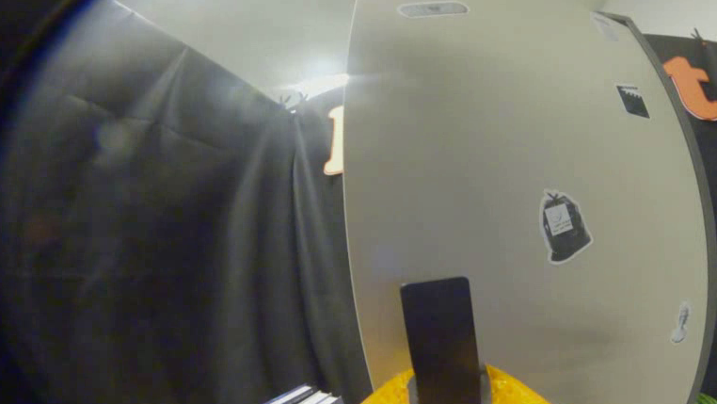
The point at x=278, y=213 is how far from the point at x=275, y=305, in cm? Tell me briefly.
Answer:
roughly 32.0 centimetres
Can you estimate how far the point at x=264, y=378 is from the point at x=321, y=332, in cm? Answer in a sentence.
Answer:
It's about 25.0 centimetres.
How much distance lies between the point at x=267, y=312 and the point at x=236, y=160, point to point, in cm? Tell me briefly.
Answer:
Around 51.4 centimetres.
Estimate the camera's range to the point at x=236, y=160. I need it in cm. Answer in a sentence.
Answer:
I'd estimate 90.8 centimetres.
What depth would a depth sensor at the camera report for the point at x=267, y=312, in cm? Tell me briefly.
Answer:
Close to 82.7 centimetres.
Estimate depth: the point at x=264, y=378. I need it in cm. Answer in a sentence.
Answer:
It's roughly 71.6 centimetres from the lens.
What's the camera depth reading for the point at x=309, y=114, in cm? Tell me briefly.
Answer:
Looks like 113.7 centimetres.
